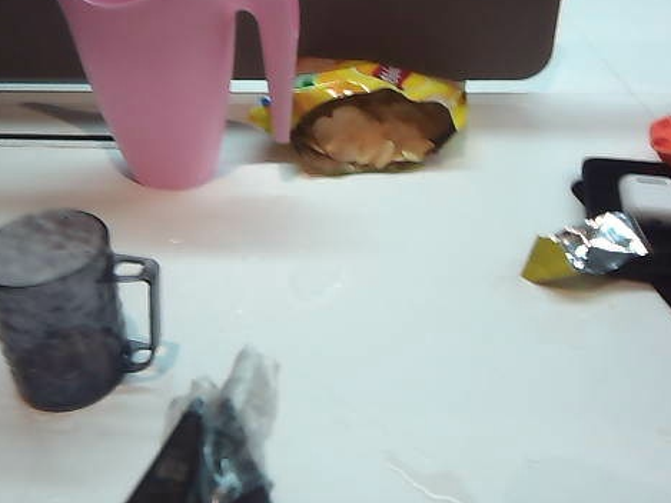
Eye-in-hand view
<question>Should the jaws be shifted right to match up with the foil wrapper located at column 585, row 249?</question>
<answer>Yes.</answer>
<question>What's the depth to the foil wrapper located at column 585, row 249? A rough figure will do.</question>
<answer>47 cm.</answer>
